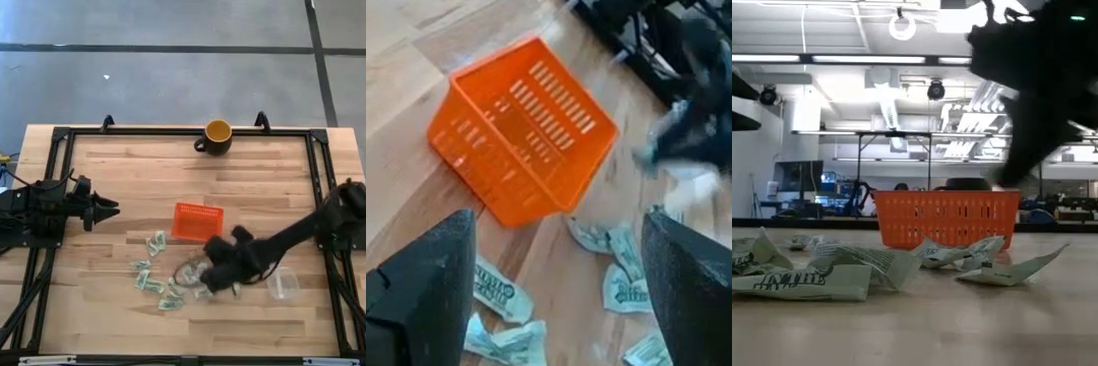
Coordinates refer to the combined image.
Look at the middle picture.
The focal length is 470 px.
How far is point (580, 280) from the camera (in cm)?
35.5
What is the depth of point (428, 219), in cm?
29.2
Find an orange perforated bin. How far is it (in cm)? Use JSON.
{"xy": [522, 130], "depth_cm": 41.8}
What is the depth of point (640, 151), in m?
0.561
